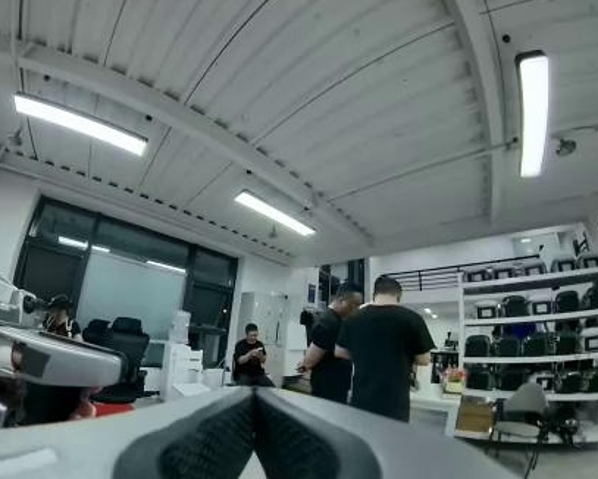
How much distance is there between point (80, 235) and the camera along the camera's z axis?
91.99 inches

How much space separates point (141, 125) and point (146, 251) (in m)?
2.19

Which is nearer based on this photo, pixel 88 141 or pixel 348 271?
pixel 88 141

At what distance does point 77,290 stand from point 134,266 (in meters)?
0.96

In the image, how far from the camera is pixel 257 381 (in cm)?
261.6

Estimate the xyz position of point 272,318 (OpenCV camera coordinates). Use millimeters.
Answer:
(-462, 1442, 3883)

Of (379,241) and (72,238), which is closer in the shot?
(72,238)

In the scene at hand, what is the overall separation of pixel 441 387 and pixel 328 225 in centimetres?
270.8

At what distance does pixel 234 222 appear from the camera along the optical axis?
3.71m

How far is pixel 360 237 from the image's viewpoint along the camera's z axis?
3697mm

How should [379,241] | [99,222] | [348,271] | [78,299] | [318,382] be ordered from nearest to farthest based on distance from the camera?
[318,382], [78,299], [99,222], [379,241], [348,271]

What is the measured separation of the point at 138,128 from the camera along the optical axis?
1.77 m

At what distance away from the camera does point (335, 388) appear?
1.44 meters

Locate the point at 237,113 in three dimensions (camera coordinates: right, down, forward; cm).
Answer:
(-49.2, -110.8, 179.6)

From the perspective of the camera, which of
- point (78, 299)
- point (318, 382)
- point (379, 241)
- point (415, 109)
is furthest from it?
point (379, 241)

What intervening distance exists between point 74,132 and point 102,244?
173.4 centimetres

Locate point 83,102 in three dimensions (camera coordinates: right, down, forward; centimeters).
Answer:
(-184.8, -138.1, 132.1)

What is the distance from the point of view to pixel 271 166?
2.29m

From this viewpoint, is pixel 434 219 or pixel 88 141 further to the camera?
pixel 434 219

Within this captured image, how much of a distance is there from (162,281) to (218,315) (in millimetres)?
1304

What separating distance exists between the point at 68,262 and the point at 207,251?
8.043ft

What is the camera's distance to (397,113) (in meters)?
1.78

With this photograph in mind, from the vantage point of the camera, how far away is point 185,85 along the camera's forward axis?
1486mm
